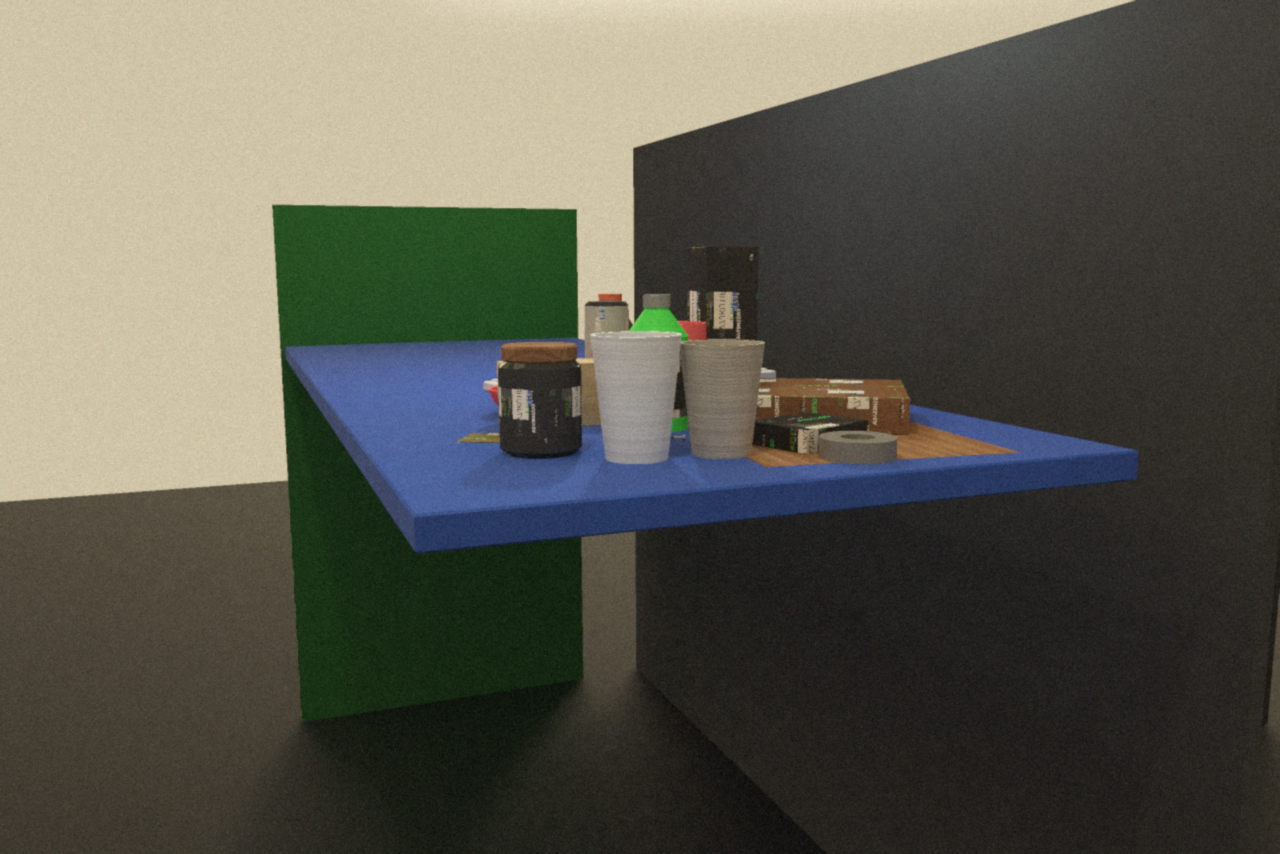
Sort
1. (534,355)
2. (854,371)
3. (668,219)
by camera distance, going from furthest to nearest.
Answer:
(668,219) > (854,371) > (534,355)

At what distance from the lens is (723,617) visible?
7.506 ft

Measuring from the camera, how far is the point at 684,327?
48.89 inches

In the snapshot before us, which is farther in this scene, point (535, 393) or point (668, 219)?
point (668, 219)

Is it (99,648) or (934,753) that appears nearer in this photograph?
(934,753)

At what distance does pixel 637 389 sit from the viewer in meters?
0.925

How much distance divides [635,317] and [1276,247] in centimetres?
176.2

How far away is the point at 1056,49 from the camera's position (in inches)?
50.71

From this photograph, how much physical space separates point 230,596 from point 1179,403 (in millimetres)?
3066

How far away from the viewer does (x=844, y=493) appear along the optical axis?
886mm

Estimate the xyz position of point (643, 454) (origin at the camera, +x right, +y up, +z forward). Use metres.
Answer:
(0.003, -0.025, 0.941)

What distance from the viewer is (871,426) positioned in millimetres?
1098

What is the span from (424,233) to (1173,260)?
171.0cm

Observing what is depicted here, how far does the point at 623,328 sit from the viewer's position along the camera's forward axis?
1.245 m

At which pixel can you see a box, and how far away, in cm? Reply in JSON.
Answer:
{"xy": [801, 431], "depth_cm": 98.5}

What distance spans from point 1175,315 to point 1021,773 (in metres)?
0.656

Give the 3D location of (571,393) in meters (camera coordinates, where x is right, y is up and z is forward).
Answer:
(-0.063, 0.031, 0.972)

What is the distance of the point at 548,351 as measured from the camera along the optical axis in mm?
955
